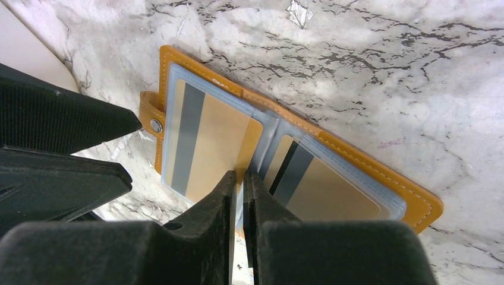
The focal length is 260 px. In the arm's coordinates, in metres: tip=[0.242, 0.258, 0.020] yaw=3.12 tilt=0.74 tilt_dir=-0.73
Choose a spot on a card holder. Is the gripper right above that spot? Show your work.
Card holder: pixel (226, 130)
Where the gripper would land: (251, 169)
Offset right in the image ≈ -0.009 m
Offset up in the image ≈ 0.027 m
Image right, in the arm's axes = (cos(yaw), sin(yaw)) = (cos(3.12), sin(3.12)) = (-1.000, 0.022)
Image up, in the arm's axes = (-sin(yaw), cos(yaw)) = (-0.022, -1.000)
Move = offset right × image right + offset up × image up = -0.009 × (-1.000, 0.022) + 0.027 × (-0.022, -1.000) = (0.008, -0.027) m
Target = tip + move = (0.242, 0.258) + (0.008, -0.027) = (0.250, 0.231) m
Distance to move = √(0.008² + (-0.027)²) = 0.028 m
Lined up (within 0.02 m)? 0.028 ≥ 0.02, so no
